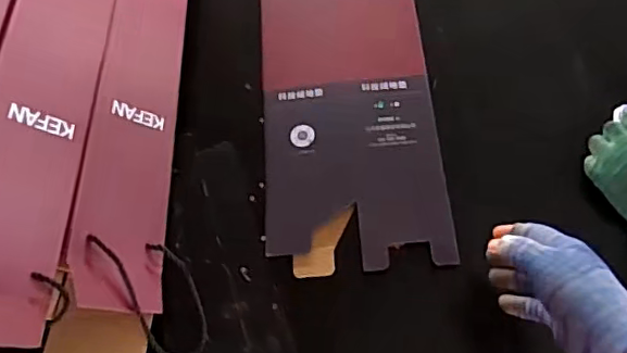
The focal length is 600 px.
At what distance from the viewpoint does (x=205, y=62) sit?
0.715 m

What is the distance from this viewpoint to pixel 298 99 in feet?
2.274

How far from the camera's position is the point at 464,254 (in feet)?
2.029

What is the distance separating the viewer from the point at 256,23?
0.736 metres

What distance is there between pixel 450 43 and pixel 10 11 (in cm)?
47.3

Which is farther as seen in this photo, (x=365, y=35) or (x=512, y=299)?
(x=365, y=35)

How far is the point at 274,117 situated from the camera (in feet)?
2.258

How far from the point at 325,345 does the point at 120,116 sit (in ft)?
1.010

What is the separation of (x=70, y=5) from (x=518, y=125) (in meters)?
0.491

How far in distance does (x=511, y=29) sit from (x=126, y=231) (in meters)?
0.503

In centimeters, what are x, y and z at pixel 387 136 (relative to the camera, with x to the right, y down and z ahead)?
(8.3, -4.6, 66.5)

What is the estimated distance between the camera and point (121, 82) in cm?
62.6

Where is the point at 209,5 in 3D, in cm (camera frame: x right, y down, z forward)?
(-12.9, -21.3, 74.3)

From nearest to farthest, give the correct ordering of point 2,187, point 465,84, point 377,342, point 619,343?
point 619,343 → point 2,187 → point 377,342 → point 465,84

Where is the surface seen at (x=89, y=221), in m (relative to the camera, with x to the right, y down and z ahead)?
(-0.210, 0.040, 0.588)

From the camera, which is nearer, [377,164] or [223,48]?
[377,164]

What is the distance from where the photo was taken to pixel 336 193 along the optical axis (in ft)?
2.133

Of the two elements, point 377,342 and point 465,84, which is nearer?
point 377,342

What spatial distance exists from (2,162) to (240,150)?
0.772 feet

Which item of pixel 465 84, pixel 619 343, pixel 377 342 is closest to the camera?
pixel 619 343

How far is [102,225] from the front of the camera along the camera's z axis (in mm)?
596

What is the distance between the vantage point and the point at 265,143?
2.228ft

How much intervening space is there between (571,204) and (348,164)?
9.60 inches
